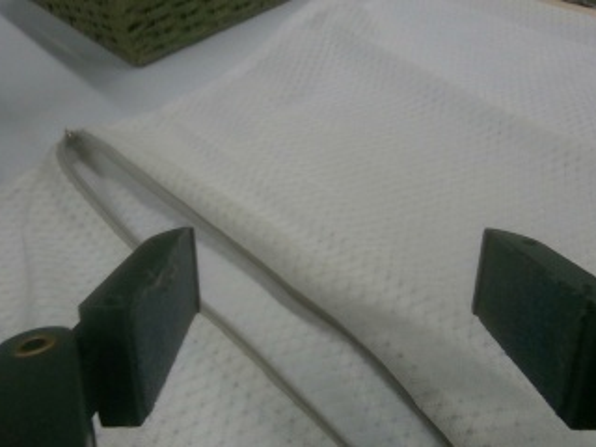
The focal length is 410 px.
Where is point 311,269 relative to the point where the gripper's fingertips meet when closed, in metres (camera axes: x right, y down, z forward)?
(-0.002, 0.016, 0.086)

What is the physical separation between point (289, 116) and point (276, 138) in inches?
0.96

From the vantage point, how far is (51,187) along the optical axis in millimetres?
247

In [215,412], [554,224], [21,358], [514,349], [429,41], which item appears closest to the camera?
[21,358]

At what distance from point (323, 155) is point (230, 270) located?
96 mm

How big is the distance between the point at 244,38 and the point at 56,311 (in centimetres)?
26.7

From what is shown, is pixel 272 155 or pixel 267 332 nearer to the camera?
pixel 267 332

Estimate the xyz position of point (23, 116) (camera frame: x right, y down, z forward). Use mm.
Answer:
(-200, -78, 293)

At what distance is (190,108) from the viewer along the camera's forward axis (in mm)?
288

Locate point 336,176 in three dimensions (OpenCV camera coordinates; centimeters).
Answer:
(2.3, -2.8, 24.0)

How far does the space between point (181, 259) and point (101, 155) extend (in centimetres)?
20.3

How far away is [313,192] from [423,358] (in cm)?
10.8

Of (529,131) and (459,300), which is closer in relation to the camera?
(459,300)

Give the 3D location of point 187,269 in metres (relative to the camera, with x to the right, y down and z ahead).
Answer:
(-0.026, 0.011, 0.096)

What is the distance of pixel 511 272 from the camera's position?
86mm

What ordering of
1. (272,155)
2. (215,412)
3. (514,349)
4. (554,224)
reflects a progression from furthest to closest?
(272,155)
(554,224)
(215,412)
(514,349)

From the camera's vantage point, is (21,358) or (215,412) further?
(215,412)

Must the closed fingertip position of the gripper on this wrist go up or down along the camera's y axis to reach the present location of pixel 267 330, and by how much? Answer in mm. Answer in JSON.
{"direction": "down", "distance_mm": 42}

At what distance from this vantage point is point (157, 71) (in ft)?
1.06

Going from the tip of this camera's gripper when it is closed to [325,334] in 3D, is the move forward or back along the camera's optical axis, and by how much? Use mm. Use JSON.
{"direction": "forward", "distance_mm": 67}

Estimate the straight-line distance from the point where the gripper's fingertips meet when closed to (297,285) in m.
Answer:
0.09

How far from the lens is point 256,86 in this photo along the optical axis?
0.30 metres

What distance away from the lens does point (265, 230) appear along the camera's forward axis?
0.22 m

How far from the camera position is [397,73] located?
0.990 feet

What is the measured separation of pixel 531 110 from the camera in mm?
269

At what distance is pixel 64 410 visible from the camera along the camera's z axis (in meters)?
0.05

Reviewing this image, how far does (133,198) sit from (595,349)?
0.23m
